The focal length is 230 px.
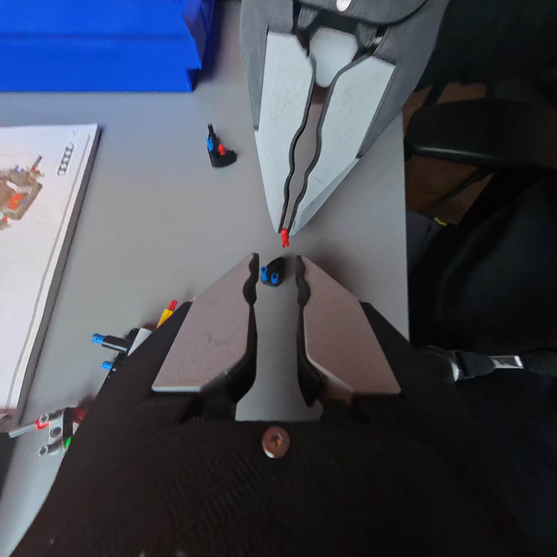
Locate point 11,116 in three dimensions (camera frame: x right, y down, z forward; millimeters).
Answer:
(-286, -174, 250)

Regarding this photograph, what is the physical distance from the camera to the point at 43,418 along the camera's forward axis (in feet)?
0.438

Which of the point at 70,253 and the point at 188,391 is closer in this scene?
the point at 188,391

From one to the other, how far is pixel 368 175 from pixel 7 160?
34.6 centimetres

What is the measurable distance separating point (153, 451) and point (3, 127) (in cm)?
38.0

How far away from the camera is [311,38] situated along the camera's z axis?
12.3cm

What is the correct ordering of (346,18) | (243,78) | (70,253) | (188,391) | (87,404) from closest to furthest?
1. (188,391)
2. (346,18)
3. (87,404)
4. (70,253)
5. (243,78)

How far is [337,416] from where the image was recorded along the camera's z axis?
5.7 centimetres

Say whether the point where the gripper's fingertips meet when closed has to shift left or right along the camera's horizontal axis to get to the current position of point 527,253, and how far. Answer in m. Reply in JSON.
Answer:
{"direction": "right", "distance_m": 0.187}

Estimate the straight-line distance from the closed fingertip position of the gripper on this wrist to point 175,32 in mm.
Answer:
233

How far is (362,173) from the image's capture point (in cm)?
22.5

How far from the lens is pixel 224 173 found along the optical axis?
22.6 centimetres

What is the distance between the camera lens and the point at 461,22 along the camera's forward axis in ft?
0.625

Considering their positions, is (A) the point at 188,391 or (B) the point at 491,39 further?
(B) the point at 491,39

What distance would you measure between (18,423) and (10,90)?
347 mm

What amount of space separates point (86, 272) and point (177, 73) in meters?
0.221

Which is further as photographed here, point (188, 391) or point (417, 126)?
point (417, 126)

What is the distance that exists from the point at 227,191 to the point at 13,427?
22.5cm

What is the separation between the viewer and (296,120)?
127 mm

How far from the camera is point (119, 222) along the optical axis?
0.206 m

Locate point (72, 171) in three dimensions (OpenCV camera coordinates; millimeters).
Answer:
(-193, -100, 219)

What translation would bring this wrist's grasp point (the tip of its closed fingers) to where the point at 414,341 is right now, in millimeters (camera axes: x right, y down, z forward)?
(125, 73, 62)

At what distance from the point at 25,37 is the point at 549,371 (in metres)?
0.476

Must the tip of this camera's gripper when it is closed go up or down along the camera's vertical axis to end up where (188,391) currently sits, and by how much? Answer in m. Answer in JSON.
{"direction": "down", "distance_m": 0.046}

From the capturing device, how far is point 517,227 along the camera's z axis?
0.191m

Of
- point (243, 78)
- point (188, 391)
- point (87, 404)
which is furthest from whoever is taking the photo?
point (243, 78)

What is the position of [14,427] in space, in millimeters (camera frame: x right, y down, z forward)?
(-170, 96, 150)
